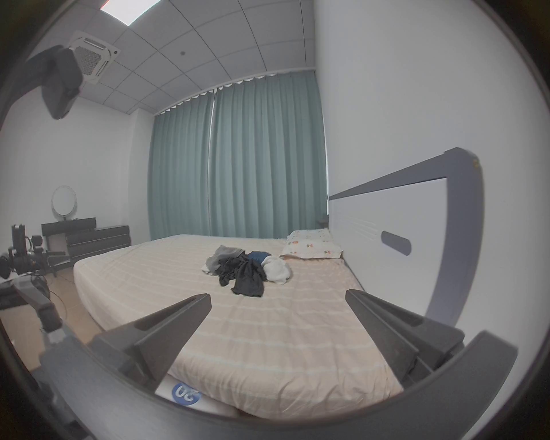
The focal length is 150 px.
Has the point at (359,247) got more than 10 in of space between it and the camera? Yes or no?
yes
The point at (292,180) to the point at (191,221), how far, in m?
1.739 m or so.
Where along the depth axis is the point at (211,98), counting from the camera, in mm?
1992 mm.
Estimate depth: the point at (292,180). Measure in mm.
Maybe 1894 mm.
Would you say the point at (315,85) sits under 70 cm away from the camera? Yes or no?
no
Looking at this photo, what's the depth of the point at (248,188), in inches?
I'd say 79.1 in.
